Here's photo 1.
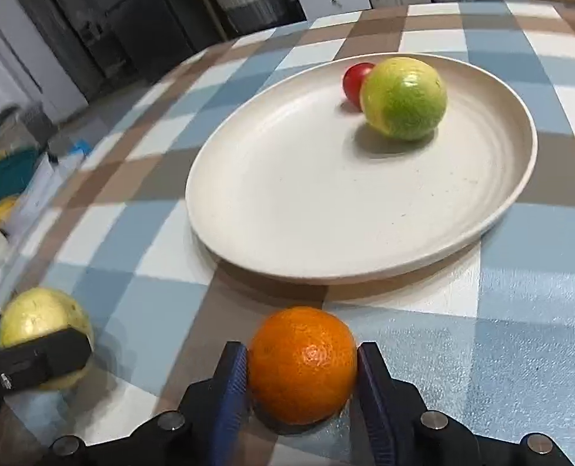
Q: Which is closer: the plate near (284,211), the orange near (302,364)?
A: the orange
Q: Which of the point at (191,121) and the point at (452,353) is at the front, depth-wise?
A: the point at (452,353)
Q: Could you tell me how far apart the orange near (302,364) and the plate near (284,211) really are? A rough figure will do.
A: 107 millimetres
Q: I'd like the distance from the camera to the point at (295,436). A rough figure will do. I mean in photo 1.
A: 120 millimetres
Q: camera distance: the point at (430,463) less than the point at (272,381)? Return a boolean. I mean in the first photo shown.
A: true
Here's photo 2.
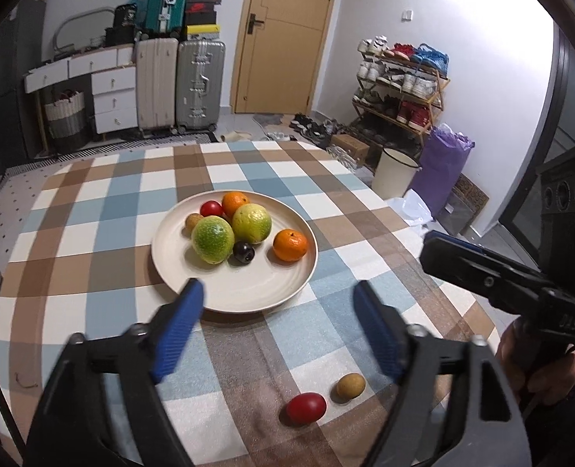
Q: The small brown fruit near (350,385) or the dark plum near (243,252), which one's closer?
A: the small brown fruit
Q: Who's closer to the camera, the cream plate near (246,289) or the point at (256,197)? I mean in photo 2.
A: the cream plate near (246,289)
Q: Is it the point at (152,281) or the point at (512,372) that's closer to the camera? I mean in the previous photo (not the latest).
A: the point at (512,372)
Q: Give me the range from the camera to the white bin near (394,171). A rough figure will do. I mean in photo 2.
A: 1202 millimetres
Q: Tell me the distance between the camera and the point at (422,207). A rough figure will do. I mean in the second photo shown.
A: 1243 millimetres
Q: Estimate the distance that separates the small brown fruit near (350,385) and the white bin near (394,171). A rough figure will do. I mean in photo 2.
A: 1258 millimetres
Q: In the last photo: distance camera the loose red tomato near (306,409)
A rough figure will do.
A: 150 millimetres
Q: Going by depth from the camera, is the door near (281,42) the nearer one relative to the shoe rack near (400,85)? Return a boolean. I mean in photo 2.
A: false
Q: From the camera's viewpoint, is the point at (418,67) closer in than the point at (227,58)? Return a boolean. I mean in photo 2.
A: true
